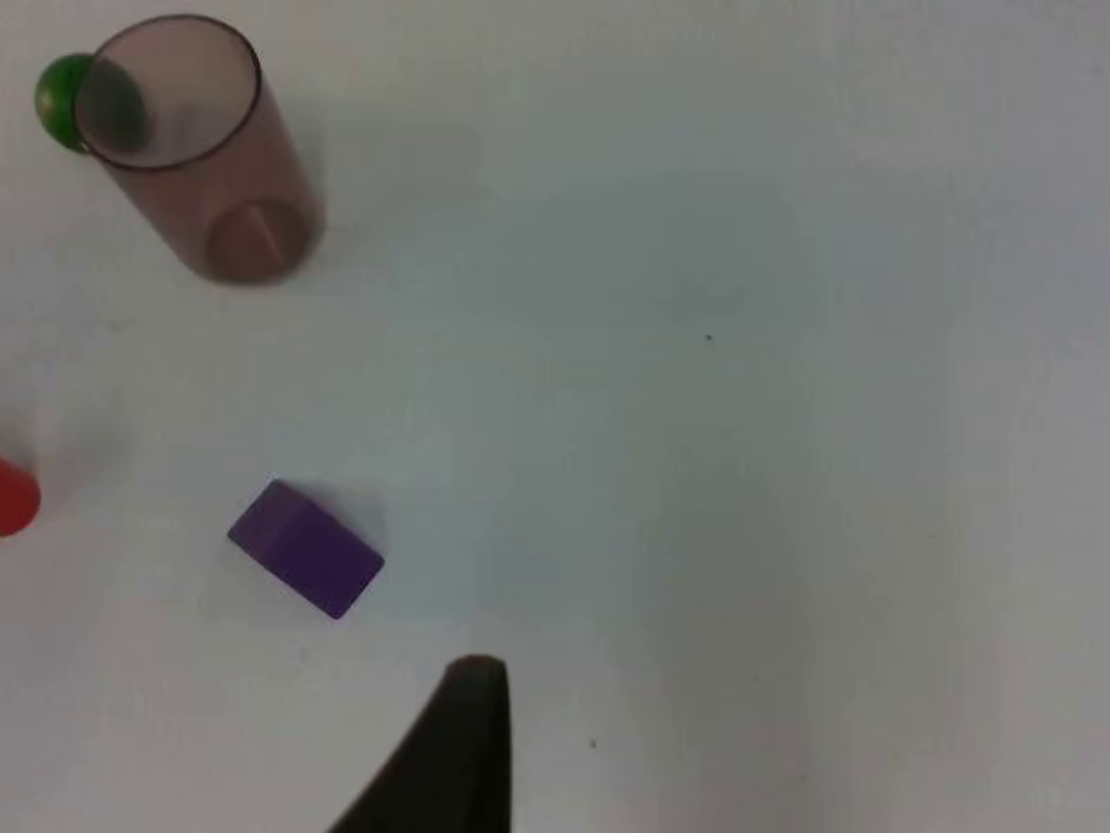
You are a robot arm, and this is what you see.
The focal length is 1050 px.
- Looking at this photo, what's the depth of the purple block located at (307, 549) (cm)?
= 38.4
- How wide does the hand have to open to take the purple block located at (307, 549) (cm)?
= 3.0
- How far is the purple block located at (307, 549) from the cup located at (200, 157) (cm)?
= 14.2
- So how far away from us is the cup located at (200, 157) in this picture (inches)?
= 14.4
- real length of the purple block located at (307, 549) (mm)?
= 56
